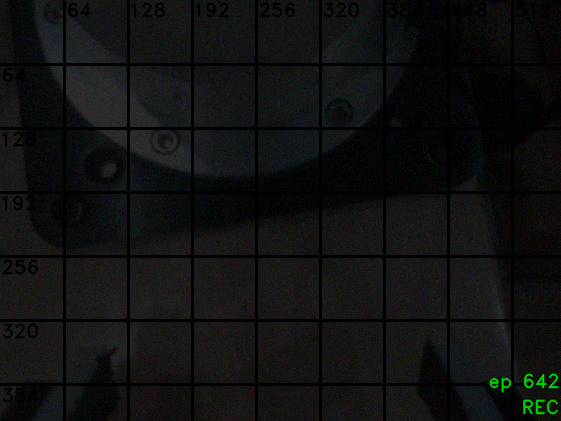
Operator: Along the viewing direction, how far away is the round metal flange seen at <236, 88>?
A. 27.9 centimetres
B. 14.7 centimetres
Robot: B
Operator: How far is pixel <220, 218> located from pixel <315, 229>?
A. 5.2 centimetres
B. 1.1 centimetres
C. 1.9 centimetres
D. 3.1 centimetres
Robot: D
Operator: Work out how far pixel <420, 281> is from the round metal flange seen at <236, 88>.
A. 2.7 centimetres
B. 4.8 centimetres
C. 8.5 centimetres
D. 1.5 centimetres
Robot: C
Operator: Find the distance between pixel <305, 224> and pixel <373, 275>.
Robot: 2.7 centimetres
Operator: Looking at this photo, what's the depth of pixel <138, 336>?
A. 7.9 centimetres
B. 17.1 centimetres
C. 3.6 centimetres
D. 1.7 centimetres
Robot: B
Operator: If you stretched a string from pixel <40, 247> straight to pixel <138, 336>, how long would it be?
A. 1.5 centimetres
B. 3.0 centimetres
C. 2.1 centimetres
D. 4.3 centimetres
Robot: D
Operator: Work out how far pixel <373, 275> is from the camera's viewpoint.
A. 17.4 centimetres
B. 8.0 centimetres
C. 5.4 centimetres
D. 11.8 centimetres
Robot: A
